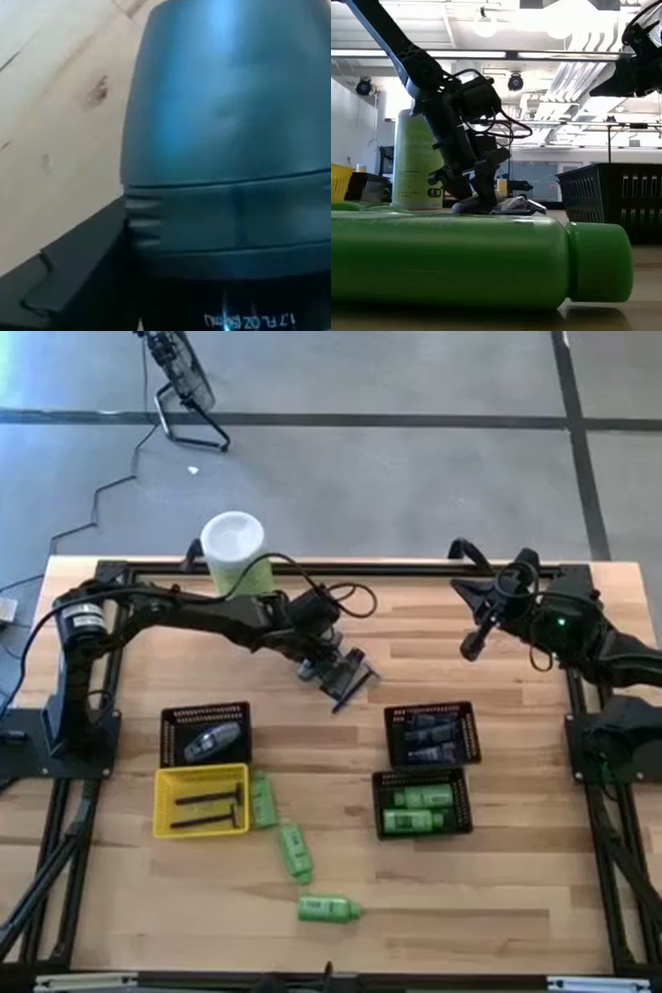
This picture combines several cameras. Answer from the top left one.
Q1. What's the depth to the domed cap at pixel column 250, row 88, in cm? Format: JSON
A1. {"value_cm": 7.5}

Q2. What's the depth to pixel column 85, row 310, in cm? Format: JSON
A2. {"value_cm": 6.9}

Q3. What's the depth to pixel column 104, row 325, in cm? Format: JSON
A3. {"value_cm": 7.7}

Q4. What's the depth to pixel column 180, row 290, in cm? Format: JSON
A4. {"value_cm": 7.9}

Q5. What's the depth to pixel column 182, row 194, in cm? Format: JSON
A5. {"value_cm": 7.8}

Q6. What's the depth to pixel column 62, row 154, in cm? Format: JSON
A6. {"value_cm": 10.8}

